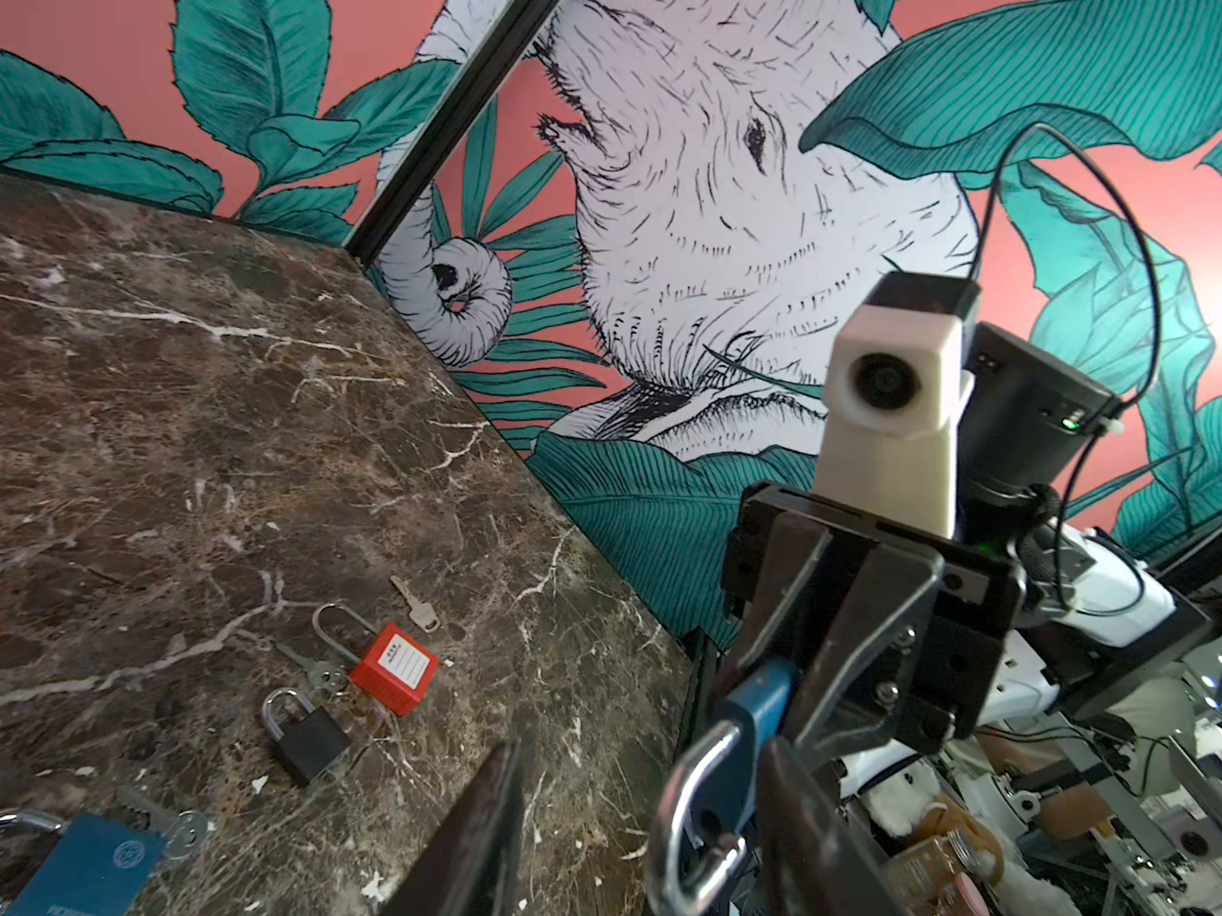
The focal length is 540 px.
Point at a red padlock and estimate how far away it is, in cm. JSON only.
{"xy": [397, 668], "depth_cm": 35.9}
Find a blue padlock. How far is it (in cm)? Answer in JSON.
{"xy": [68, 910], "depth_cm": 20.0}
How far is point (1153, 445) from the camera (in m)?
0.64
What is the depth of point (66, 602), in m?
0.27
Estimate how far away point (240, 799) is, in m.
0.27
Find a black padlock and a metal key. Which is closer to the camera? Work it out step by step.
Black padlock: at (307, 747), depth: about 29.7 cm
Metal key: at (423, 614), depth: about 42.8 cm
Comparison: 29.7 < 42.8
Answer: black padlock
